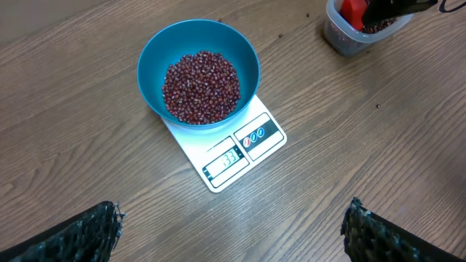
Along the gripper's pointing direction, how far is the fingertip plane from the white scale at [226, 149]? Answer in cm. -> around 25.4 cm
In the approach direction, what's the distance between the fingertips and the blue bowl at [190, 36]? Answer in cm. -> around 32.2 cm
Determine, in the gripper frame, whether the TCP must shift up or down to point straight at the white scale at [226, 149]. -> down
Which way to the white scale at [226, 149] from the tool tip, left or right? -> left
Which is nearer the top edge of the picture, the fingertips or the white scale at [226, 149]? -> the white scale at [226, 149]
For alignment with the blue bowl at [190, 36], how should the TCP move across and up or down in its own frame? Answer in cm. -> left 6.8 cm; up 4.4 cm
